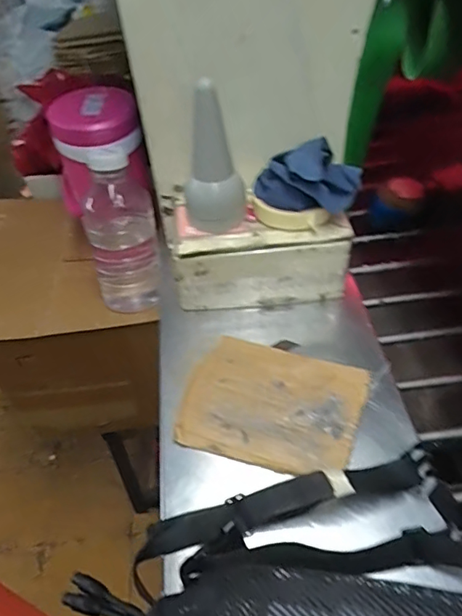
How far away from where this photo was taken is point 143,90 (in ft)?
1.737

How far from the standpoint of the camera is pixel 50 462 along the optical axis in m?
1.326

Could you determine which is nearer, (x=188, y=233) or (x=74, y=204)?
(x=188, y=233)

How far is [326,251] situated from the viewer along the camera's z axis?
1.750 ft

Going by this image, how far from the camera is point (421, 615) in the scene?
295mm

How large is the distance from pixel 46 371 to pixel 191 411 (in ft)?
1.209

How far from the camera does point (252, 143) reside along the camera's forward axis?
1.774ft

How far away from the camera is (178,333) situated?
1.877 ft

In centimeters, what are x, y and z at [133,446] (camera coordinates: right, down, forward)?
(-26.1, 37.0, 131.3)

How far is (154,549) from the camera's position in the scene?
393mm

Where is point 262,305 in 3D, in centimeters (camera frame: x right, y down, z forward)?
(3.8, -0.3, 58.3)

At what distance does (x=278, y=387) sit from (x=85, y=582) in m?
0.235

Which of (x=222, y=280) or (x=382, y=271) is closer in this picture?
(x=222, y=280)

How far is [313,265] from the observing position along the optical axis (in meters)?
0.545

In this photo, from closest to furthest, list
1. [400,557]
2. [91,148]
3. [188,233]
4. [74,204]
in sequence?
[400,557] < [188,233] < [91,148] < [74,204]

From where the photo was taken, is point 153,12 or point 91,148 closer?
point 153,12

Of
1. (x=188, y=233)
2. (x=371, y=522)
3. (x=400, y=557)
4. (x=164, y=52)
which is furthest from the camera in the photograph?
(x=188, y=233)

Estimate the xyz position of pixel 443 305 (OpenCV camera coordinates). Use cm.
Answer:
(27.3, -0.4, 63.1)

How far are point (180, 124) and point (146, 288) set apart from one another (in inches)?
9.84

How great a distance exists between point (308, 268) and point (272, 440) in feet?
0.646

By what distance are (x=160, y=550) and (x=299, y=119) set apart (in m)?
0.467

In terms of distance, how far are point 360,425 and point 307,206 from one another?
229 millimetres

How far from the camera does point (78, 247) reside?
834mm
